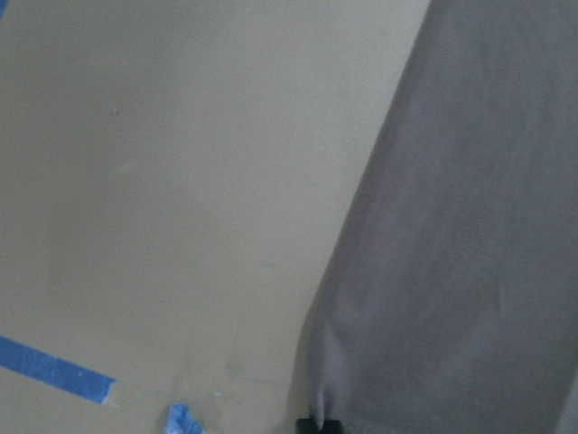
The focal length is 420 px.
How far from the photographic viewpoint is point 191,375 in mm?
158

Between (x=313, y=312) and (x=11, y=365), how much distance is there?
0.11 m

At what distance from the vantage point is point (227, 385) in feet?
0.52

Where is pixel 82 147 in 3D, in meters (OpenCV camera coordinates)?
(-0.077, -0.027, 0.157)

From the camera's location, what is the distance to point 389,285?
16.4cm

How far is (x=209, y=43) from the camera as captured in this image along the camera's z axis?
0.16m

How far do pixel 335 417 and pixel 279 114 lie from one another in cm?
11.8

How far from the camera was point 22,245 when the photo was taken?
0.508 ft

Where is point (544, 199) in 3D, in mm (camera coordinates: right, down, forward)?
(102, -8, 168)

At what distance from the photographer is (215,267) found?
159 mm

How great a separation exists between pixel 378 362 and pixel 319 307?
0.104ft

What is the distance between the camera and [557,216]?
0.17 meters

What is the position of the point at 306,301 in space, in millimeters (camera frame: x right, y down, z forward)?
(7, 31, 161)

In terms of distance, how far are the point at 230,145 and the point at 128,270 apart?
0.06m

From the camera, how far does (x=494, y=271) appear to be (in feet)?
0.55

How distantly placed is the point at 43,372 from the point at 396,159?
6.10 inches

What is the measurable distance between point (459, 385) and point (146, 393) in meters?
0.12

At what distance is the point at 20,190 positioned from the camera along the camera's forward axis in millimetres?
155
